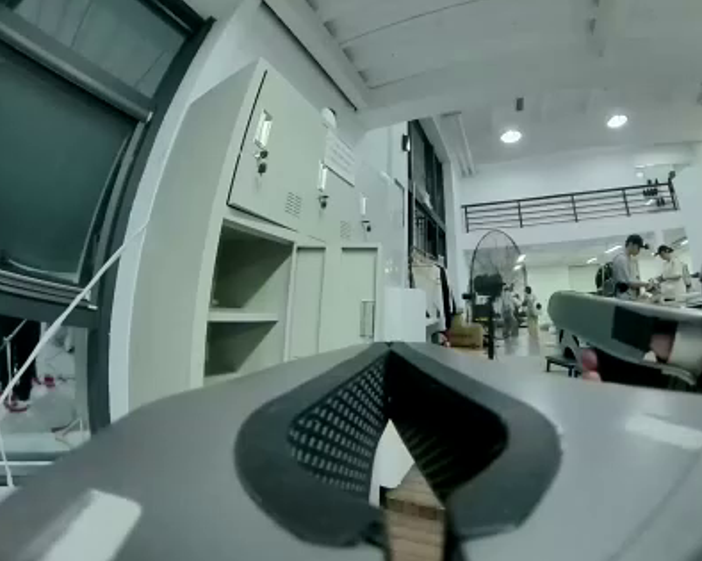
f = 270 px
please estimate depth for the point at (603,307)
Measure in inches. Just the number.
4.3
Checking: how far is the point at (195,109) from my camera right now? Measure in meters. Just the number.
0.744
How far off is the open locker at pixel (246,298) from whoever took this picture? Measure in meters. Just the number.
0.900
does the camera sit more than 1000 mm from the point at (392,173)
yes
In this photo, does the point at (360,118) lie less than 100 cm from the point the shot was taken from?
no
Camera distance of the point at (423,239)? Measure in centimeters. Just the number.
455.1
